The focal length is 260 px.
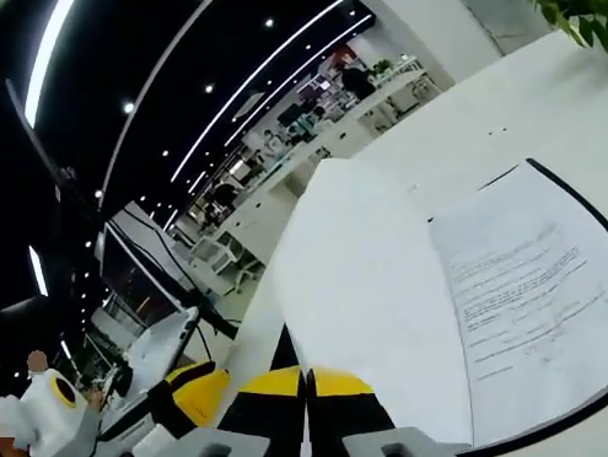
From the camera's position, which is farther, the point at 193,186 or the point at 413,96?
the point at 193,186

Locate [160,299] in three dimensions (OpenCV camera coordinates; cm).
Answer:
(-28.8, 13.5, 44.8)

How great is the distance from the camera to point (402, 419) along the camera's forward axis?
0.161 metres

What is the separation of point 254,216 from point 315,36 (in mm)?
5112

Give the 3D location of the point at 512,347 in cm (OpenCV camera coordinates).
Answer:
(16.1, 8.4, 13.4)

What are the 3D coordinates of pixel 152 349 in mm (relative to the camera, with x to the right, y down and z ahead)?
(-368, 282, 500)

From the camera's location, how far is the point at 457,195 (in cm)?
34.3

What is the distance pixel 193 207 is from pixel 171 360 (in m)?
5.732

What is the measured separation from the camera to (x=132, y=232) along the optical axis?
4.047 metres

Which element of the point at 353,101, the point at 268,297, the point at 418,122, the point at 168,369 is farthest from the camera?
the point at 353,101

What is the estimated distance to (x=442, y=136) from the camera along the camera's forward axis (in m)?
0.535

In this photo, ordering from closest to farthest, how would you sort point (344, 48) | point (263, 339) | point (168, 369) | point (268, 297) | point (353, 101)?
point (168, 369) → point (263, 339) → point (268, 297) → point (353, 101) → point (344, 48)

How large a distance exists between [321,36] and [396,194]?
648.0 cm

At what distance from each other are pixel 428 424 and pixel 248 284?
3.292 m

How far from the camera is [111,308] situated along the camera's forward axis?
4306 millimetres

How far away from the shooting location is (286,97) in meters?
5.744

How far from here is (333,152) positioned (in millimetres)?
2296

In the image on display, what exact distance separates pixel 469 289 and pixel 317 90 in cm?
511.1

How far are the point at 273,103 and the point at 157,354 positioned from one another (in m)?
6.324

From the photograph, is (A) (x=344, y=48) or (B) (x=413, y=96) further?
(A) (x=344, y=48)

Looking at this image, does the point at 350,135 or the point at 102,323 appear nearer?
the point at 350,135

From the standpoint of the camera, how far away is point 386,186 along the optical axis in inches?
22.49

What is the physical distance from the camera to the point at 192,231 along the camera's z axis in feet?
18.278
